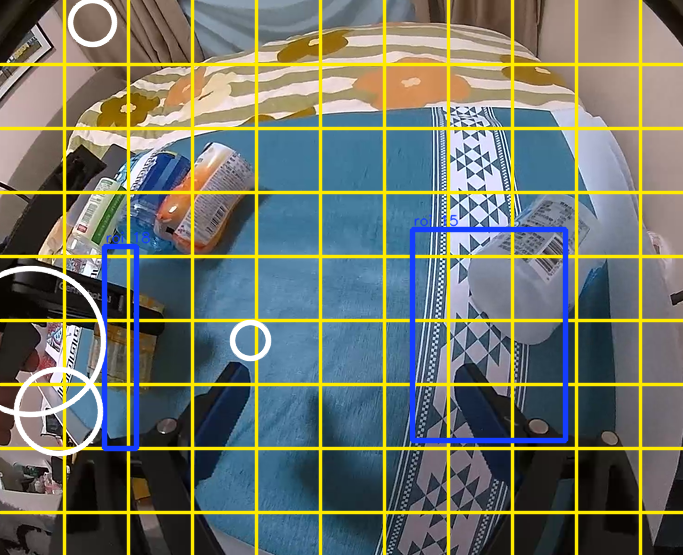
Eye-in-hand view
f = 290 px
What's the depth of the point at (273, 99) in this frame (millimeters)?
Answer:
650 millimeters
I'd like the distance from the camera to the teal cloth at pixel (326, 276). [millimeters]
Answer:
195 millimeters
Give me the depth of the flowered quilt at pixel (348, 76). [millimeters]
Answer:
618 millimeters
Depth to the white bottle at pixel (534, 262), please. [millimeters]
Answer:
108 millimeters
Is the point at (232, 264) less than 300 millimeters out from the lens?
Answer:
yes
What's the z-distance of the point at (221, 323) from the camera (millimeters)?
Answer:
199 millimeters
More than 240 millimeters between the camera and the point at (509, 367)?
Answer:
no
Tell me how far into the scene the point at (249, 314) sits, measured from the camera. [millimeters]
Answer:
197 millimeters
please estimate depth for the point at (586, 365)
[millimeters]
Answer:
127 millimeters
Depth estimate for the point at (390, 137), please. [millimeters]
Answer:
240 millimeters
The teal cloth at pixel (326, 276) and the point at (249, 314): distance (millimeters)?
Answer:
62 millimeters
